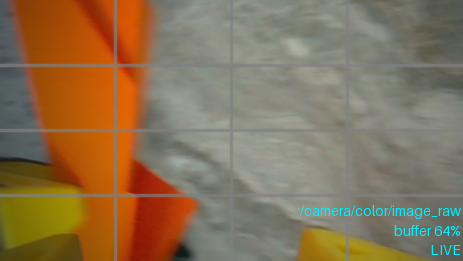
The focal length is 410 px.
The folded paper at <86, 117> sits 0.109 metres from the gripper's fingertips.
